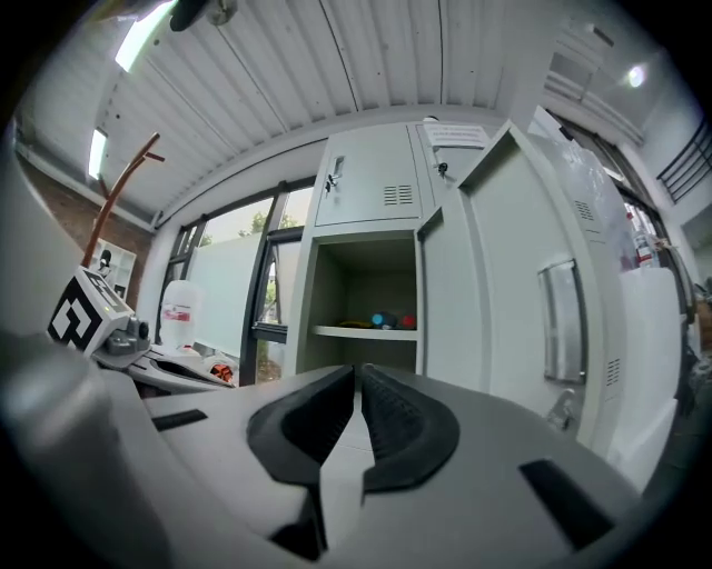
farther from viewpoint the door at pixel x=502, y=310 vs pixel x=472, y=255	Pixel x=472, y=255.
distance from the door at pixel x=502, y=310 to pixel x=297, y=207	177.3 cm.
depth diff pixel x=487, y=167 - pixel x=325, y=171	-31.0 cm.
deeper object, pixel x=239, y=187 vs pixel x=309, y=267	Pixel x=239, y=187.
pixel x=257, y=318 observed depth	124.5 cm.
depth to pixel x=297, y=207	154.4 cm.
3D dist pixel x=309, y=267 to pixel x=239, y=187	209.8 cm.
